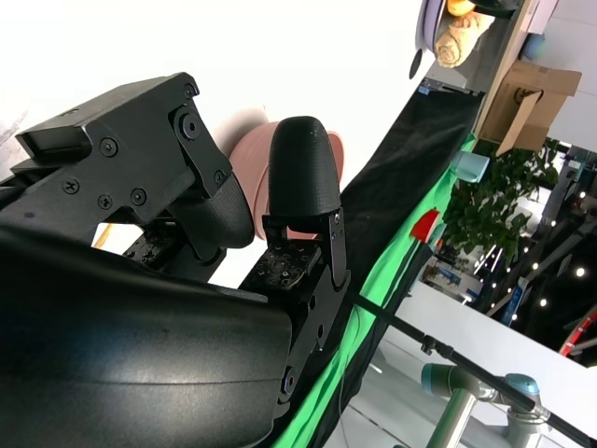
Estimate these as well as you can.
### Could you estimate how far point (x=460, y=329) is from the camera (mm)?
1719 millimetres.

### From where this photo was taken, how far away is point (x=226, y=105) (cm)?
31.1 centimetres.

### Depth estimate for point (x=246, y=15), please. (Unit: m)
0.289 metres.

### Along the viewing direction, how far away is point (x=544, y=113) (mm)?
1734 millimetres.

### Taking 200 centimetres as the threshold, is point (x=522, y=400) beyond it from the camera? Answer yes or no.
No.

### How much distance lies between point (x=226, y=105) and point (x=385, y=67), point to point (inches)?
13.9 inches.

